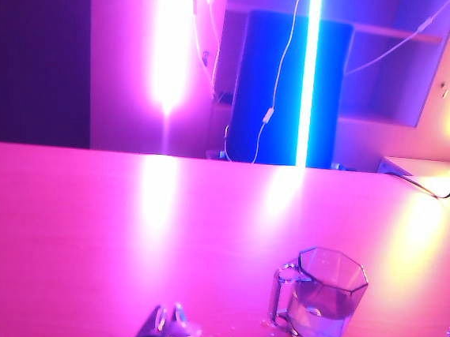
the mug real width: 10 centimetres
